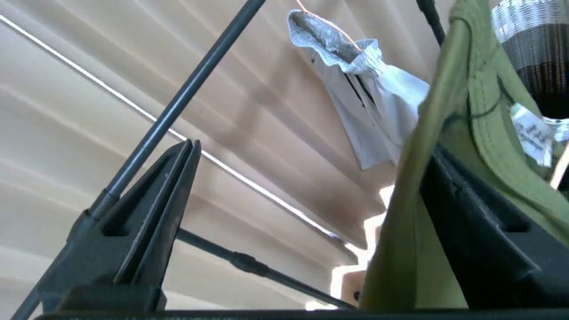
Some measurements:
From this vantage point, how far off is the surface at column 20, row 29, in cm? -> 49.2 cm
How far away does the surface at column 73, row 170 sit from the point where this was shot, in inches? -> 23.7 in
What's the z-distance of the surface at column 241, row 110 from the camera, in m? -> 0.757 m
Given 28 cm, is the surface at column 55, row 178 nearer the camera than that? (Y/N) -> N
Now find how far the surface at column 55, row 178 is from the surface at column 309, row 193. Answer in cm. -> 68.8 cm
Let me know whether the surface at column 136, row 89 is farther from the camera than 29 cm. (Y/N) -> Y
